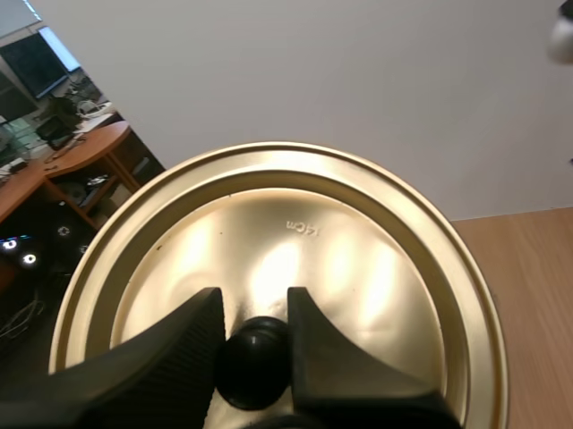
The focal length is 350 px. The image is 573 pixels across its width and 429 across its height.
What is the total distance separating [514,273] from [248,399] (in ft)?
1.629

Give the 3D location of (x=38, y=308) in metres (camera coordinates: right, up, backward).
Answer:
(-1.471, -0.551, -1.989)

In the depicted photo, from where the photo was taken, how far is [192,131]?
1.791 feet

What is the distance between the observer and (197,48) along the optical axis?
1.451 feet

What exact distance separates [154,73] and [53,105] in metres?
2.402

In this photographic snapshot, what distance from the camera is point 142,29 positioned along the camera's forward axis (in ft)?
1.422

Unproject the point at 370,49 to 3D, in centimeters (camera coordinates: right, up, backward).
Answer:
(9.1, 19.4, -40.8)

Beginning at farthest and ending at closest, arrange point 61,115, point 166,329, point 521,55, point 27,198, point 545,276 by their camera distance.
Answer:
point 61,115
point 27,198
point 545,276
point 521,55
point 166,329

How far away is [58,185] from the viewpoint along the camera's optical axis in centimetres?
197.6

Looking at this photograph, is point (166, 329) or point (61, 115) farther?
point (61, 115)

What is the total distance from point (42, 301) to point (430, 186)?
7.557 feet

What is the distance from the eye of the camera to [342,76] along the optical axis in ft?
1.438

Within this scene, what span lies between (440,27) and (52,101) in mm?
2721

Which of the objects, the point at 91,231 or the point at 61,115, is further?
the point at 61,115

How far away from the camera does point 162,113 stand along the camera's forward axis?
1.726 feet

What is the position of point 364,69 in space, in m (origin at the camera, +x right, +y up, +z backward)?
(0.088, 0.178, -0.427)

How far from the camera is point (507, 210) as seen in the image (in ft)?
1.802

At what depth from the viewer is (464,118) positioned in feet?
1.479

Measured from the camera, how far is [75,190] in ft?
6.811

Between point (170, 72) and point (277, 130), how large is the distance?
6.58 inches

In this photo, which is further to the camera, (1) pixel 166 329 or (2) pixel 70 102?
(2) pixel 70 102

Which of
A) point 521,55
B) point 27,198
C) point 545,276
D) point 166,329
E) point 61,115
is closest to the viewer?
point 166,329

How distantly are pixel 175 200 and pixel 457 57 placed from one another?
385mm
